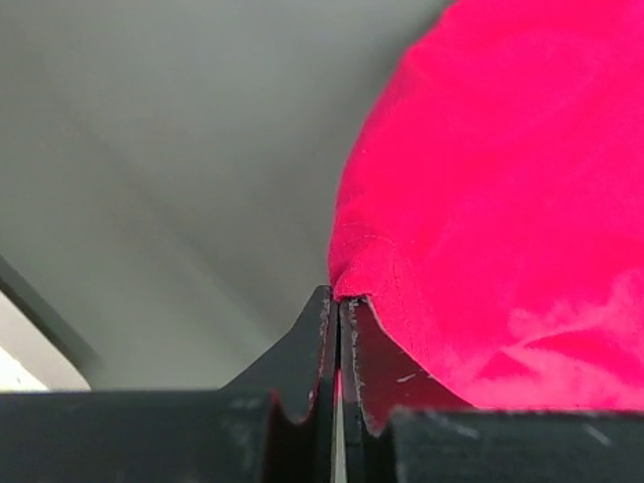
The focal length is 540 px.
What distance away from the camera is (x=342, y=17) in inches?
10.93

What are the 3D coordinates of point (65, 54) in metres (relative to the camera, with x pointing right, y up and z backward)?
(-0.140, 0.102, -0.296)

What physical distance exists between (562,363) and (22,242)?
31.7cm

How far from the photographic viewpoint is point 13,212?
322mm

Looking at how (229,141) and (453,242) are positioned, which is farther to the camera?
(229,141)

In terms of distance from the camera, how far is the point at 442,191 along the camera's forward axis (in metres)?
0.270

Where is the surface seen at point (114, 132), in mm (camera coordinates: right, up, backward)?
(-116, 61, -304)

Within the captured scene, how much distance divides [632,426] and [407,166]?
242 mm

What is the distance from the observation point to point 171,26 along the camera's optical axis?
287 mm

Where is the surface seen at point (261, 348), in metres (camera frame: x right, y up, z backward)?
(-0.037, -0.064, -0.330)

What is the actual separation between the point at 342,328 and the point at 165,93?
22.9 centimetres

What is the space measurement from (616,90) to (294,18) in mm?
165

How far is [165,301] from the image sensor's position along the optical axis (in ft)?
1.075

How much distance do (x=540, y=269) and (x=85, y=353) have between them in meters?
0.275

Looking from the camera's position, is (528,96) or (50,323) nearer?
(528,96)

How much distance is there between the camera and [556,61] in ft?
0.821

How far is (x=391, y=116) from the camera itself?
10.53 inches

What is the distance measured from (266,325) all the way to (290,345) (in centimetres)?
22.8

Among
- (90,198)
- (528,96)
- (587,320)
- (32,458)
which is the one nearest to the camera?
(32,458)

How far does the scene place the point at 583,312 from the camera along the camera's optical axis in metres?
0.280

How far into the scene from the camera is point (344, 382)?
0.086m

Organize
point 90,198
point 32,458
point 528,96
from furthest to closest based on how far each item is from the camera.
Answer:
point 90,198, point 528,96, point 32,458
